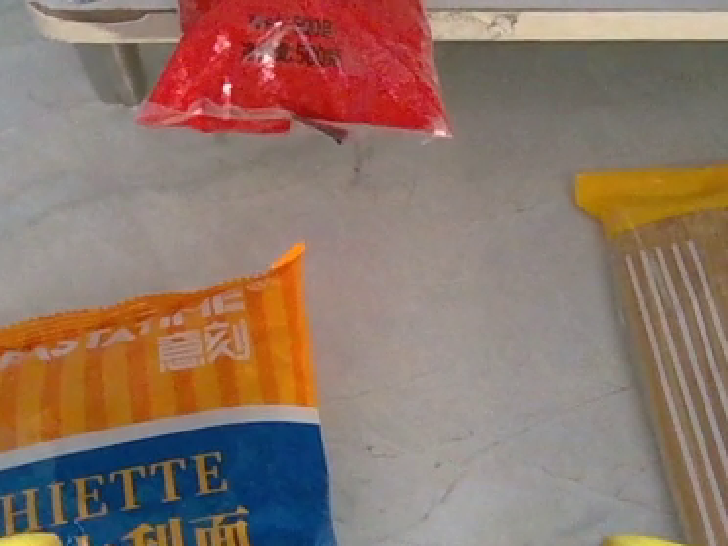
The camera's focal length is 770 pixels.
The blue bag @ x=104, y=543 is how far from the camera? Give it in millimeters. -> 195
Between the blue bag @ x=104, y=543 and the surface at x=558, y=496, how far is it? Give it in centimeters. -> 15.4
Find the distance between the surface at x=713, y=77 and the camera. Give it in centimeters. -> 35.4
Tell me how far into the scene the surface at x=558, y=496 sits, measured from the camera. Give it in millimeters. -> 269
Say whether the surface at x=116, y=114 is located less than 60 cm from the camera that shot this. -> Yes.
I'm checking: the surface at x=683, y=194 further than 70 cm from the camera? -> No.
